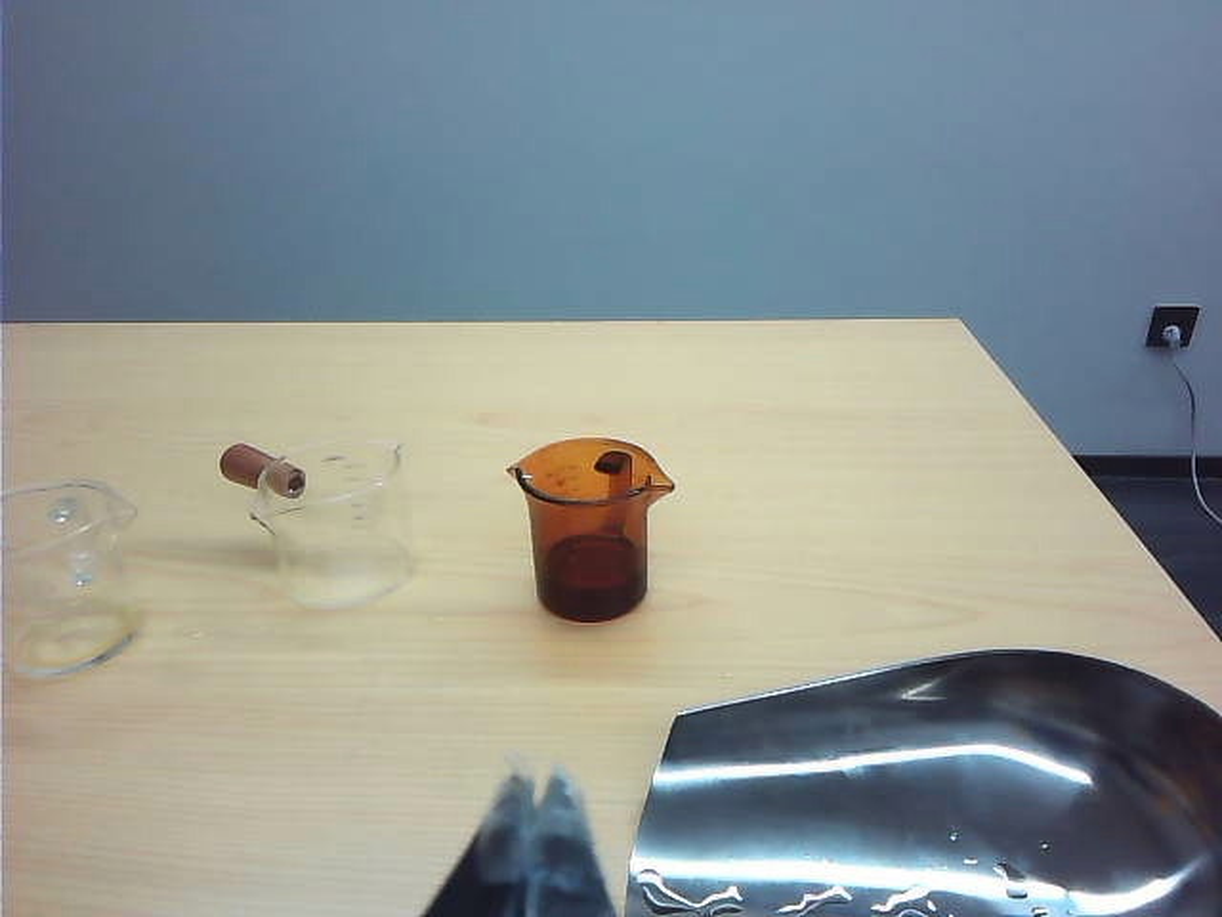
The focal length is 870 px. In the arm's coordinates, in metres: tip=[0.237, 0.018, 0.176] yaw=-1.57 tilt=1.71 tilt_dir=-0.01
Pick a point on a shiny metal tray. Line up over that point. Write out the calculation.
Shiny metal tray: at (955, 784)
Spot straight below the gripper: below the picture
Offset right in the picture ≈ 0.102 m
Offset up in the picture ≈ 0.126 m
Picture right, in the arm's axes = (cos(yaw), sin(yaw)) = (cos(-1.57), sin(-1.57)) = (0.001, -1.000)
Picture up, in the arm's axes = (-sin(yaw), cos(yaw)) = (1.000, 0.001)
Move = offset right × picture right + offset up × picture up = 0.102 × (0.001, -1.000) + 0.126 × (1.000, 0.001) = (0.126, -0.102) m
New position = tip + move = (0.237, 0.018) + (0.126, -0.102) = (0.363, -0.084) m
Length of the move = √(0.126² + (-0.102)²) = 0.162 m
Lined up before moving (within 0.02 m)? 0.162 ≥ 0.02, so no
